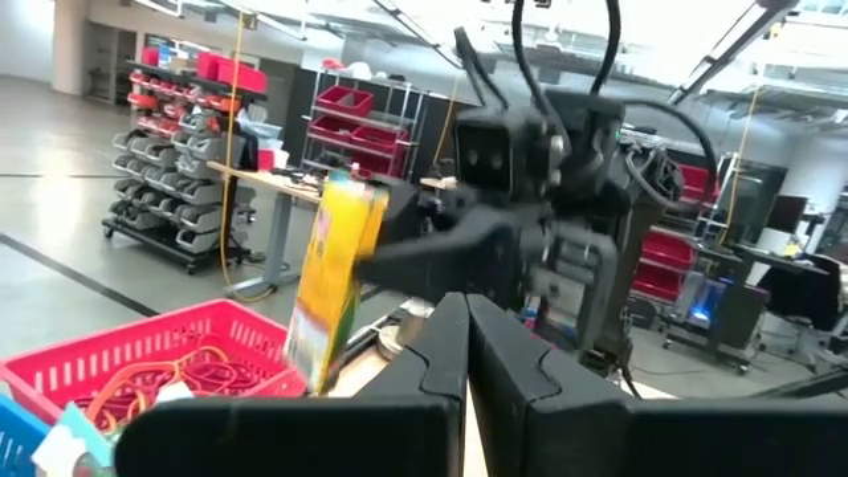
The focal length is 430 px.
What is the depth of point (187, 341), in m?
0.332
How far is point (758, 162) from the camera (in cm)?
412.9
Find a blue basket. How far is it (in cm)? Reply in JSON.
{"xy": [24, 429], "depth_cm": 20.0}
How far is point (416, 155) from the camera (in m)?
5.058
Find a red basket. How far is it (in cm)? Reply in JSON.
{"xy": [346, 100], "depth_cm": 514.5}
